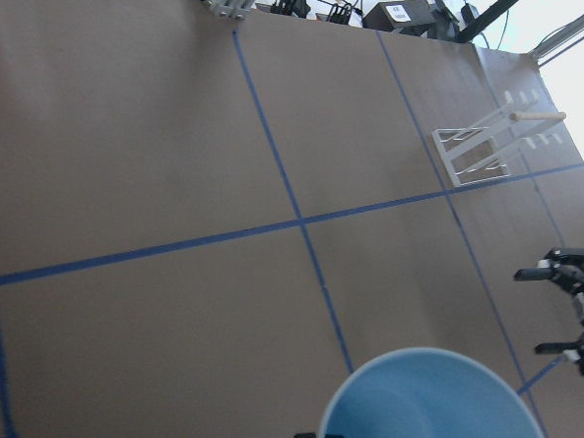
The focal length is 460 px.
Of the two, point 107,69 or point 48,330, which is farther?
point 107,69

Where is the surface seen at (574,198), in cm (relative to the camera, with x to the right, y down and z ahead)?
(79.8, -5.8, 129.8)

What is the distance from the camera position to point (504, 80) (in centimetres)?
131.9

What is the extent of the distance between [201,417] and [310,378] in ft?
0.513

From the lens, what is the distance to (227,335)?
554 mm

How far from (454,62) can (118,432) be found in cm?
112.1

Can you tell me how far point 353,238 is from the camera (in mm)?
737

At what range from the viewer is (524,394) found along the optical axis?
2.750 ft

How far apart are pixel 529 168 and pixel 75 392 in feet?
3.808

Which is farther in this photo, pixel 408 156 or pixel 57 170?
pixel 408 156

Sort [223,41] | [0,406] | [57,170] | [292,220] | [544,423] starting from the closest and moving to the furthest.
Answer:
[0,406] < [57,170] < [292,220] < [223,41] < [544,423]

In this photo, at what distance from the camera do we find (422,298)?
0.780 metres

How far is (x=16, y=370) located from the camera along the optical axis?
0.422 m

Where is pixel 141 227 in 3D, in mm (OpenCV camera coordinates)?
(-179, 11, 542)

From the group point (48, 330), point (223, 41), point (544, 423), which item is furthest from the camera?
point (544, 423)

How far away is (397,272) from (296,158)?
0.252 m

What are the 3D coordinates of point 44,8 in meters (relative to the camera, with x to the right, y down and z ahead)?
(-0.315, -0.269, 0.576)

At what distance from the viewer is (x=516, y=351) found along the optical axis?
2.872 feet

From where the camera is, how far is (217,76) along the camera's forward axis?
700 mm

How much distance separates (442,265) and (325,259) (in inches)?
10.82

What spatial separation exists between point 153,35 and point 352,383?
0.600m

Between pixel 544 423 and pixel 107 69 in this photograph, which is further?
pixel 544 423

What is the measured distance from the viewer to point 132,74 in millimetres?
614
